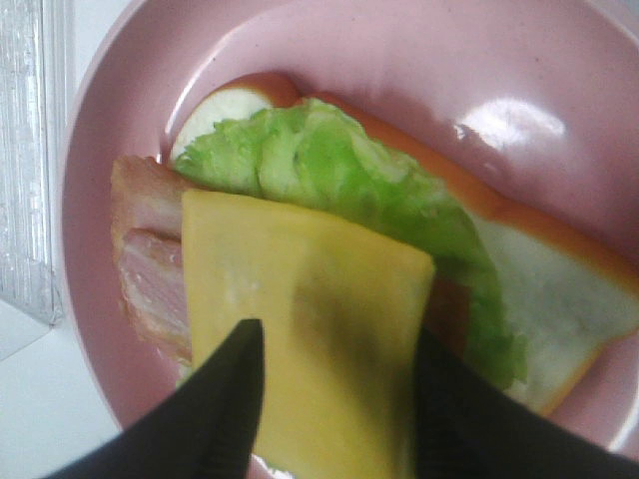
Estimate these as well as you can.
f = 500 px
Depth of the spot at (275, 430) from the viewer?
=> 14 centimeters
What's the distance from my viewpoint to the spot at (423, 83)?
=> 14 centimeters
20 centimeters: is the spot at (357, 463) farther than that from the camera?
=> No
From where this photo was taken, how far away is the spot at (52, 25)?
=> 21 centimeters
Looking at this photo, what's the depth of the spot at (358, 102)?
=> 15 centimeters
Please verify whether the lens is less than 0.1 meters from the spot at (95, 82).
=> No
